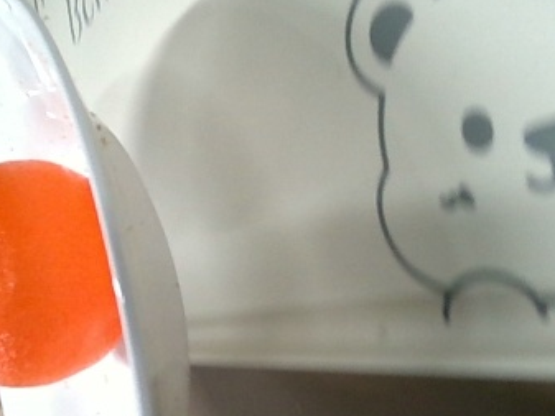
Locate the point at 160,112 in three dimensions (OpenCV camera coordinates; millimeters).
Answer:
(-54, -44, 294)

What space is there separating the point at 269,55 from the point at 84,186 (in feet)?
0.266

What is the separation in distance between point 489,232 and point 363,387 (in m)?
0.082

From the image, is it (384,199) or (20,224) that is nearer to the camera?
(20,224)

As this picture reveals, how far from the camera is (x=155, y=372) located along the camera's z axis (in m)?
0.137

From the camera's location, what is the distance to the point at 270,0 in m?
0.222

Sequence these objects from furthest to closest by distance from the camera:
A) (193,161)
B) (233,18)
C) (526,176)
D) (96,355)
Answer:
1. (193,161)
2. (233,18)
3. (96,355)
4. (526,176)

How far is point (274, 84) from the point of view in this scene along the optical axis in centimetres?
22.8

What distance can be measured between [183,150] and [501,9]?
6.19 inches

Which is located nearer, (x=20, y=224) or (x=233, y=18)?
(x=20, y=224)

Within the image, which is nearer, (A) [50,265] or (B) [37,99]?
(A) [50,265]

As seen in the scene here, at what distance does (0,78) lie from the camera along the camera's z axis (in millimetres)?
222

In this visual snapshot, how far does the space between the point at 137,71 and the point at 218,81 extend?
68mm

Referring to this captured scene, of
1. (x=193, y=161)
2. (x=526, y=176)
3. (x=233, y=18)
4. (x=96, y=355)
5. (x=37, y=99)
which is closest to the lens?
(x=526, y=176)

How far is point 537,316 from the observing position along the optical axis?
16.6 cm

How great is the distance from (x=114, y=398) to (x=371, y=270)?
0.105 meters

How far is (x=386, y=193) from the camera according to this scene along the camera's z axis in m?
0.199

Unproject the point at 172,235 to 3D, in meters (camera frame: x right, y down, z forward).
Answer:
(-0.052, 0.014, 0.307)

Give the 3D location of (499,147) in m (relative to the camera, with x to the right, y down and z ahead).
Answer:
(0.055, -0.015, 0.167)

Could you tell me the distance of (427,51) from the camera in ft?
0.586

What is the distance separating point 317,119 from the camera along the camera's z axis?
216 millimetres

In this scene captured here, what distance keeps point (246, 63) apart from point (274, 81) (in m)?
0.017

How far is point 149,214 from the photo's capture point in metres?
0.161
